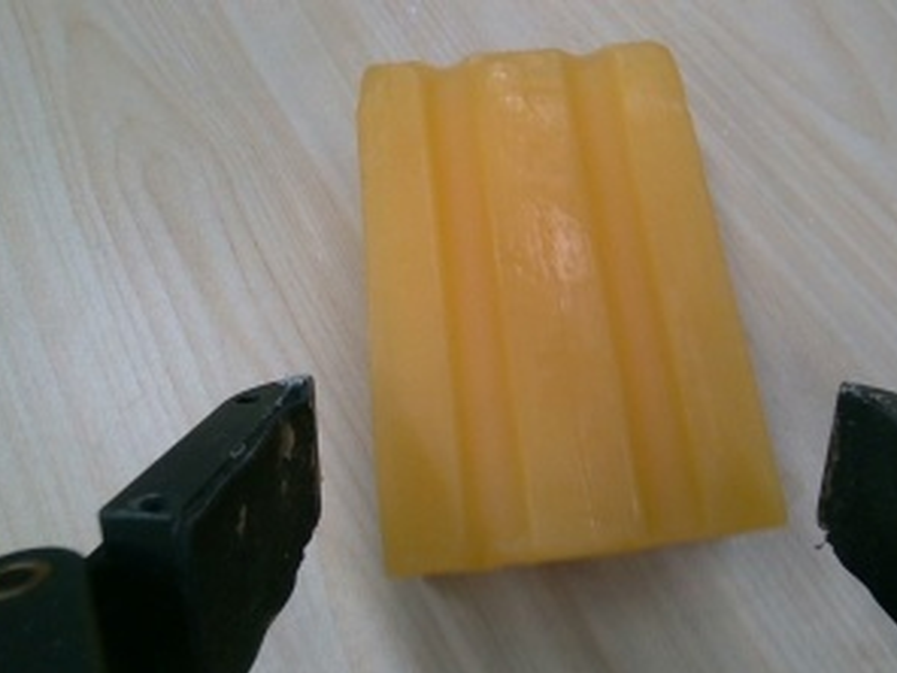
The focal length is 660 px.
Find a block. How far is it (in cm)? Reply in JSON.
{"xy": [562, 304], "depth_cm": 12.7}
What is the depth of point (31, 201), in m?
0.17
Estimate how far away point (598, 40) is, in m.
0.18
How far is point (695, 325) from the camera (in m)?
0.13
